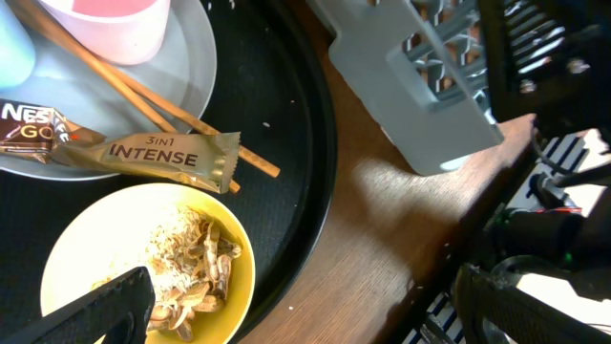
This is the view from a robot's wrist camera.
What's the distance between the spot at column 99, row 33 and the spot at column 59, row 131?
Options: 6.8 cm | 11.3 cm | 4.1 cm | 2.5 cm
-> 6.8 cm
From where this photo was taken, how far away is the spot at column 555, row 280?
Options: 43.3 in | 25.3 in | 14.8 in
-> 14.8 in
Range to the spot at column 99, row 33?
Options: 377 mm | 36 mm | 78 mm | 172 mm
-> 172 mm
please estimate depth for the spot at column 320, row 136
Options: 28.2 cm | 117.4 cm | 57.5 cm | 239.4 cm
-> 28.2 cm
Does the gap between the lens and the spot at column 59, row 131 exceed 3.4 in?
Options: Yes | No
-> Yes
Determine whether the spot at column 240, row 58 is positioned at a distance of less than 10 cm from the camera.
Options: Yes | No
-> No
